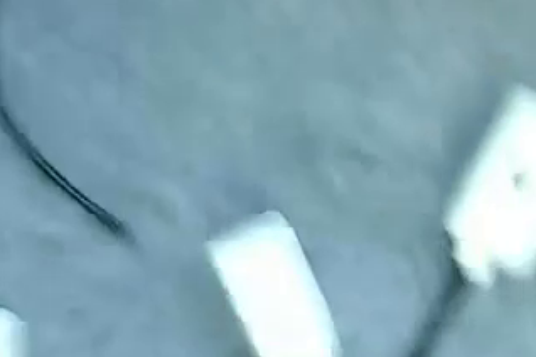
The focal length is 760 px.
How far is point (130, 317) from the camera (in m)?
0.256
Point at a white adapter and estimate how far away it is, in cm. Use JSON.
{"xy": [275, 293], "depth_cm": 22.5}
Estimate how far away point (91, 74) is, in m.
0.250
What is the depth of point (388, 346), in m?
0.254
